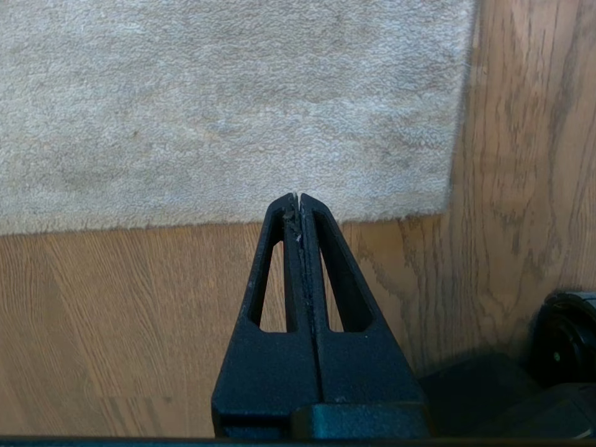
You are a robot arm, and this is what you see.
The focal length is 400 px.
sensor-to-spot at x=591, y=419 distance: 32.7 cm.
viewer distance to the spot at x=22, y=202: 45.0 cm.
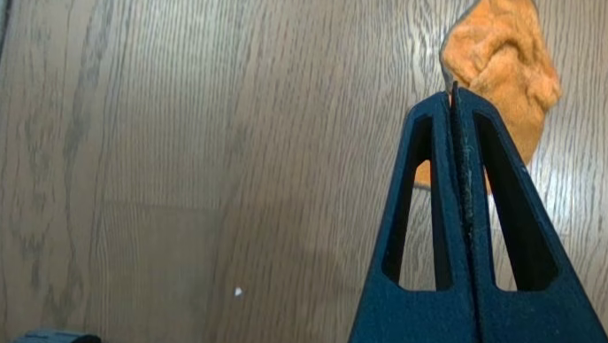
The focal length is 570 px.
sensor-to-spot at x=42, y=70 distance: 68.2 cm.
viewer distance to the spot at x=207, y=236: 63.8 cm.
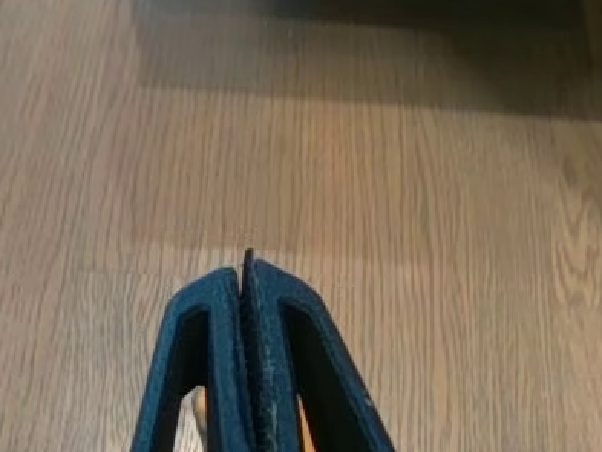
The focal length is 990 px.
sensor-to-spot at x=11, y=248 distance: 76.1 cm.
viewer distance to the spot at x=109, y=138: 83.0 cm.
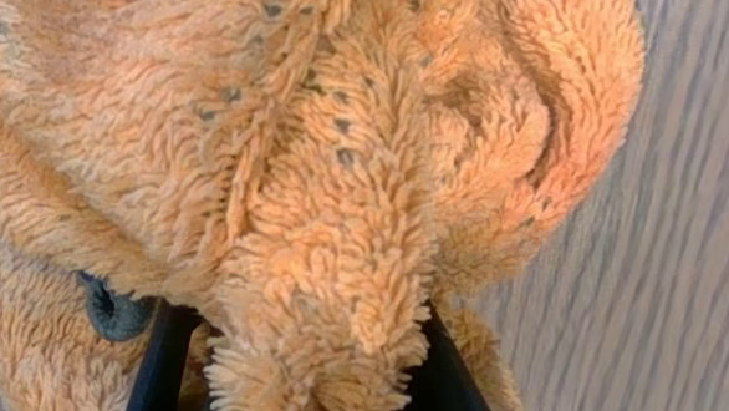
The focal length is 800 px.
sensor-to-spot at x=81, y=349 distance: 13.1 cm.
viewer distance to the spot at x=616, y=315: 27.7 cm.
